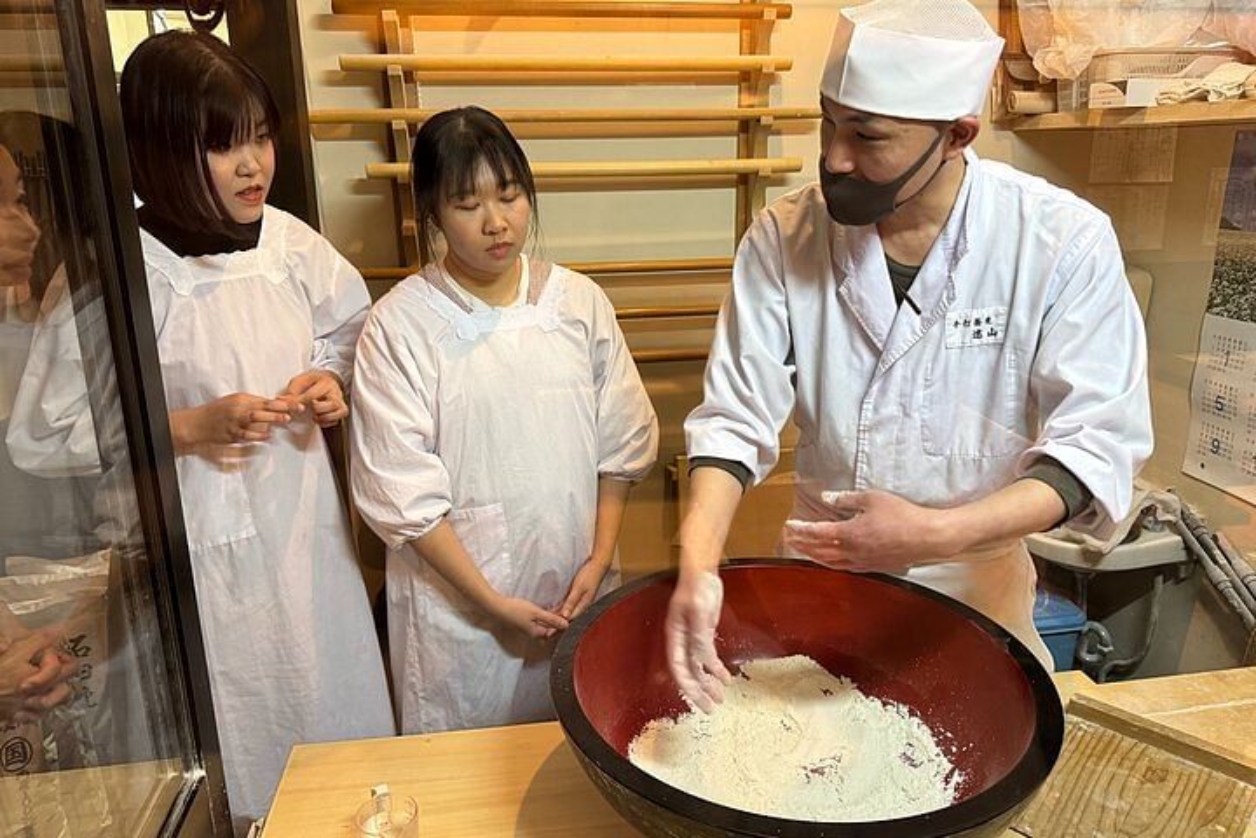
Which would the camera see as farther away: the paper on wall located at (x=1134, y=156) or the white flour in bowl?
A) the paper on wall B) the white flour in bowl
A
In the real world, how long is the white flour in bowl?
A) 0.3 m B) 0.4 m
B
